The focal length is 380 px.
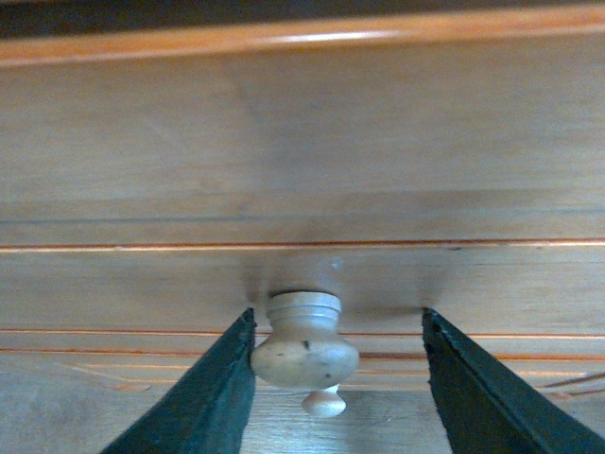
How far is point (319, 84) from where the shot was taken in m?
0.037

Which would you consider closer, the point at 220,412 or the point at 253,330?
the point at 220,412

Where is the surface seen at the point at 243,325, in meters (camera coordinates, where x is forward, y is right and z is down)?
(0.086, -0.014, 0.022)

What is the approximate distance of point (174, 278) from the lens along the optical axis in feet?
0.267

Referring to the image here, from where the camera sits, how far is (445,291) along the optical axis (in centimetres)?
8.5

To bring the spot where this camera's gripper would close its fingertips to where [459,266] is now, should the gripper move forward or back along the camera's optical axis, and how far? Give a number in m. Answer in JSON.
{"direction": "back", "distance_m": 0.029}

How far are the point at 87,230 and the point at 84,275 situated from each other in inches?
0.82

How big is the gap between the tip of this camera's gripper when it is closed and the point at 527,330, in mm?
58

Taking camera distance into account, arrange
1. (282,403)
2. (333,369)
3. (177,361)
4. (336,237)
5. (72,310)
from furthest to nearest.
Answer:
1. (282,403)
2. (177,361)
3. (72,310)
4. (333,369)
5. (336,237)

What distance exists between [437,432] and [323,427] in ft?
0.359

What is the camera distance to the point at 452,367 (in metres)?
0.079

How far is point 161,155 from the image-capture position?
0.154 ft

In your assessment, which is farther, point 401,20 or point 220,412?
point 220,412

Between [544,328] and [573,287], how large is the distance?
34 mm

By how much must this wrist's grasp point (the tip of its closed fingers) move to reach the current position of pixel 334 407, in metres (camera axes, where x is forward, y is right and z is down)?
(0.109, 0.009, 0.076)

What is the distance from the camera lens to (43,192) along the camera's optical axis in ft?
0.181

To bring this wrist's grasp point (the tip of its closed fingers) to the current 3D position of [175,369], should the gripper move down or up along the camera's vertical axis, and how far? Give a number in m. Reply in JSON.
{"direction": "down", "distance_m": 0.054}

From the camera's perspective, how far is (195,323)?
0.113 meters

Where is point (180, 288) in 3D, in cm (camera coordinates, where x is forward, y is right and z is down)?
(8.7, -2.9, 1.3)

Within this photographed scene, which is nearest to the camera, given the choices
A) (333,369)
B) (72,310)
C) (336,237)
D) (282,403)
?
(336,237)

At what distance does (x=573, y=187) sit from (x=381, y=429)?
1.232ft

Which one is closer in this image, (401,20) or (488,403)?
(401,20)

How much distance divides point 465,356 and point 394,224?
36 millimetres

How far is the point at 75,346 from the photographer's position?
154 mm

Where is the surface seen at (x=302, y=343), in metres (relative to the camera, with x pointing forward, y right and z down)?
(0.081, 0.000, 0.024)

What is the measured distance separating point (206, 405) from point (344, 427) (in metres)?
0.349

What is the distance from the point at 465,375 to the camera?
0.074 metres
